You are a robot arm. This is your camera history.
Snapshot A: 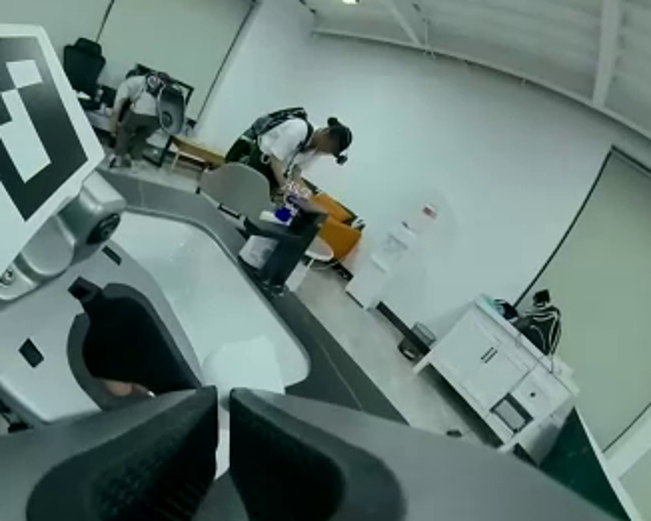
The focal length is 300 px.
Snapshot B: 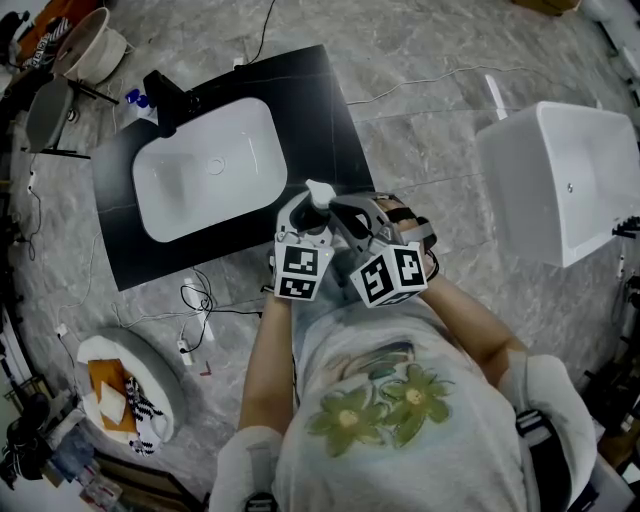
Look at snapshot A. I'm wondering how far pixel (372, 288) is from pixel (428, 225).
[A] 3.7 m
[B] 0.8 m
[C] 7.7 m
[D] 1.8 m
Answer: B
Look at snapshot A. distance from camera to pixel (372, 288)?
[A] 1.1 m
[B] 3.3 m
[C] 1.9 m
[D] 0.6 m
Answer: B
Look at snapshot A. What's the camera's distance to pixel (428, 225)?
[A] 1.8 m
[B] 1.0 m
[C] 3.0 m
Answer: C
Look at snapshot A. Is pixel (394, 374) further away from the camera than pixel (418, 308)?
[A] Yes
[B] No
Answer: B
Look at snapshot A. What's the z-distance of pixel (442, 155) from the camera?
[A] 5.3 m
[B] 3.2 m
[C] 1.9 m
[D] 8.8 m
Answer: B
